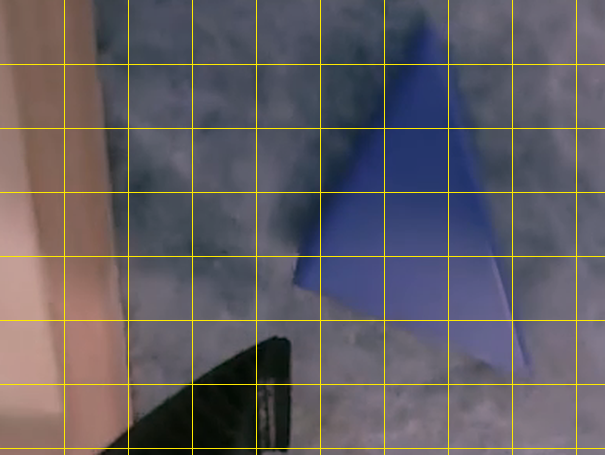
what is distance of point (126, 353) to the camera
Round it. 5 in
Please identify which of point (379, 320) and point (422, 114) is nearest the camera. point (422, 114)
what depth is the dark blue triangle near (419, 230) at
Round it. 4 in
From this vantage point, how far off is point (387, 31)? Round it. 4 in
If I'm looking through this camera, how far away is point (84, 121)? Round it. 4 in
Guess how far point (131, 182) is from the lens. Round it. 5 in
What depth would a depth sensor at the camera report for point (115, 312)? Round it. 5 in
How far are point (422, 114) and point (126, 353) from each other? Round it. 3 in
